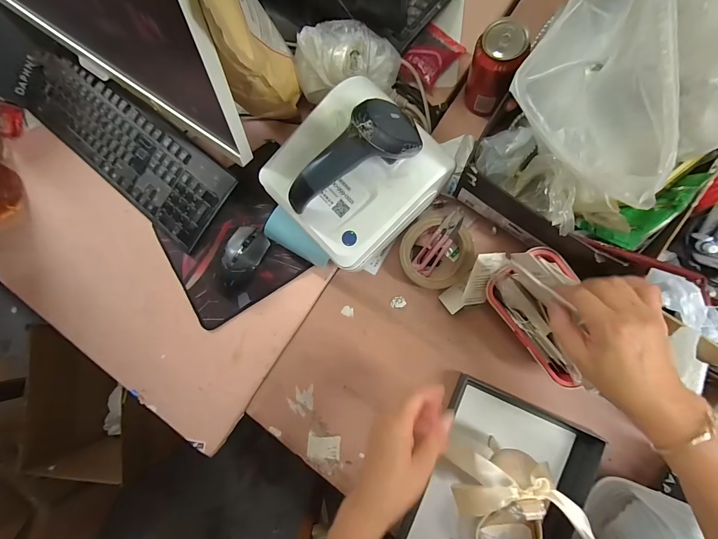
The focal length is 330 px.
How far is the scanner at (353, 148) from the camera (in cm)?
34.8
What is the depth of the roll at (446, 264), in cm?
46.9
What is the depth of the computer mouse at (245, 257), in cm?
50.9
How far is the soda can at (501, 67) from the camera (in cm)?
44.0
